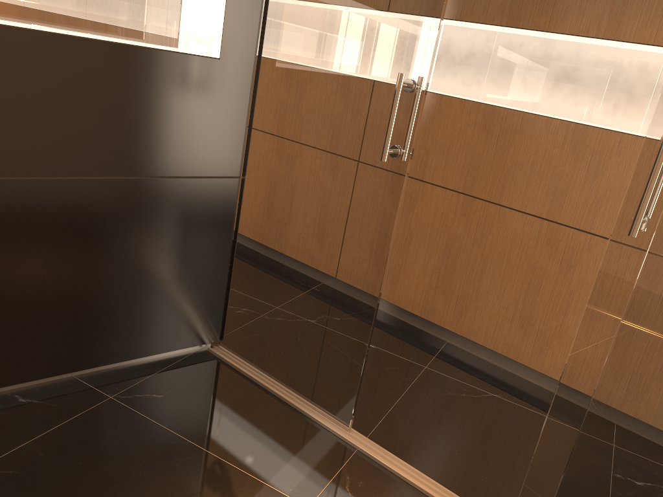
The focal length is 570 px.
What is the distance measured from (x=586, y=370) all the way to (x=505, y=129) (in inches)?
64.9

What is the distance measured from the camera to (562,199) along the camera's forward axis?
299 cm

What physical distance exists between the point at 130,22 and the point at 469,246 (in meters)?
2.14

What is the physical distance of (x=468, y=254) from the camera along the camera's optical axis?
336cm

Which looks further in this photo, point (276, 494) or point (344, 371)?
point (344, 371)

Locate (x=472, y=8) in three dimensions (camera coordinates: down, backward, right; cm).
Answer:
(-131, -313, 77)

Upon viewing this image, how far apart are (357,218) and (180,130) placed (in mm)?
842

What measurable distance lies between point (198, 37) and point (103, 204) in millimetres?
781

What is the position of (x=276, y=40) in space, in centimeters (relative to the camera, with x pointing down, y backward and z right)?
(-89, -245, -23)

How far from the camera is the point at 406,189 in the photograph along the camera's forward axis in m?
3.56

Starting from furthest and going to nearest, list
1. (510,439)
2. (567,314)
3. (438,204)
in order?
(438,204)
(567,314)
(510,439)

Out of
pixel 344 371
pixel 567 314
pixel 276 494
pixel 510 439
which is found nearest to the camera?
pixel 276 494

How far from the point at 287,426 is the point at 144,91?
1.52m

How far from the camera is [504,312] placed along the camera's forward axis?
10.8ft

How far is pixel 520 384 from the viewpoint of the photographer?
3.24 metres

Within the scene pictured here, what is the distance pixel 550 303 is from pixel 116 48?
2.44 metres

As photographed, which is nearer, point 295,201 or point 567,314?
point 295,201

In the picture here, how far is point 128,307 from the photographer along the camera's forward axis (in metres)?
2.57

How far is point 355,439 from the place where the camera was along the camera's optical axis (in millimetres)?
2491

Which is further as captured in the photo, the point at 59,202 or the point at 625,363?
the point at 59,202

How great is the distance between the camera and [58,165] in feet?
7.10

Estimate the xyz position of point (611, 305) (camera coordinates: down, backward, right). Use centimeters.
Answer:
(18, -177, 86)

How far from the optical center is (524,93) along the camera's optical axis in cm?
303
